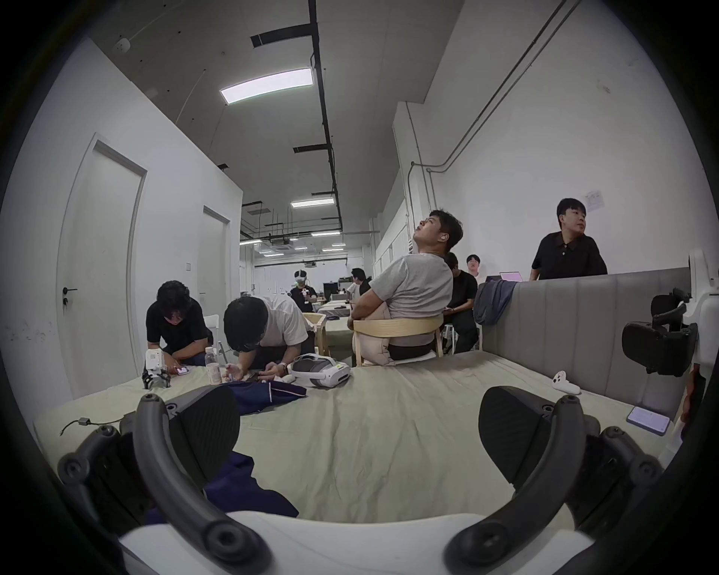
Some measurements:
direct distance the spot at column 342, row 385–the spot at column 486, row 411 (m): 0.84
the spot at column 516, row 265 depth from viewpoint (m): 2.20
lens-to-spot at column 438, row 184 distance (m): 3.84
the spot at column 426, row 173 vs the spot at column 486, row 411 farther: spot at column 426, row 173
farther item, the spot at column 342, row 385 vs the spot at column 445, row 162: spot at column 445, row 162
